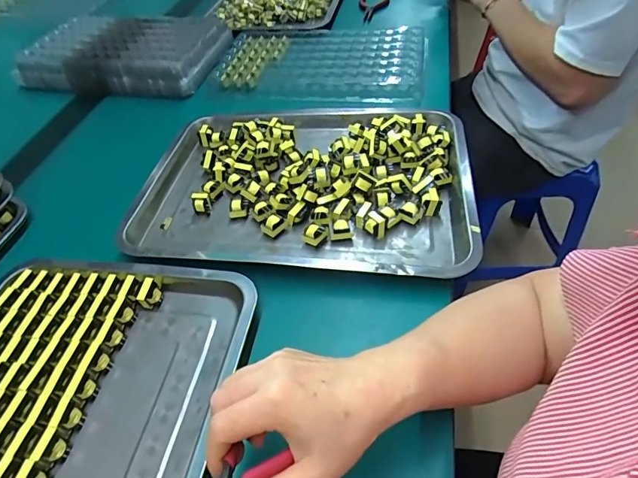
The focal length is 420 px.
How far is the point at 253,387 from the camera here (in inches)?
9.81

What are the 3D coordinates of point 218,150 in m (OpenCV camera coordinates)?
(-0.138, -0.121, 0.573)

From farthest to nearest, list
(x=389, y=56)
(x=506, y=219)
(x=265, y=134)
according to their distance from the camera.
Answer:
(x=506, y=219) > (x=389, y=56) > (x=265, y=134)

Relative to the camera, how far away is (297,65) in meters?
0.72

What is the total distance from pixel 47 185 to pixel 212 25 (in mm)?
455

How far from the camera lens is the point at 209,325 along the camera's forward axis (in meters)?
0.40

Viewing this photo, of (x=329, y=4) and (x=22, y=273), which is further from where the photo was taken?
(x=329, y=4)

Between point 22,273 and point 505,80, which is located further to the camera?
point 505,80

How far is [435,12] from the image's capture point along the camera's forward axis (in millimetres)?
848

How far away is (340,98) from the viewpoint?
0.66 metres

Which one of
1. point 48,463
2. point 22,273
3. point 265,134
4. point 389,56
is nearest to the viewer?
point 48,463

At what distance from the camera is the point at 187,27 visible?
0.75 metres

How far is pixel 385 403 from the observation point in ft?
0.83

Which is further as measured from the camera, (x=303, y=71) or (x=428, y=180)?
(x=303, y=71)

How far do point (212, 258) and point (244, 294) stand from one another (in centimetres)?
5.8

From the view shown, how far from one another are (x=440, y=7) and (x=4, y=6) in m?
1.03

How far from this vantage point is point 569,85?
69.3cm

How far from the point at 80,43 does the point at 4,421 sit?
26.74 inches

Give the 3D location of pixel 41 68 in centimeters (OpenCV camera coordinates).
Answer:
(-48.7, -29.9, 72.0)

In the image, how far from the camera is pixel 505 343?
319mm

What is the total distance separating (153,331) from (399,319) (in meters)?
0.24

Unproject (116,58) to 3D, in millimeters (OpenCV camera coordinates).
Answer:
(-346, -306, 704)

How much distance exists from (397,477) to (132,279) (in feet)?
0.97
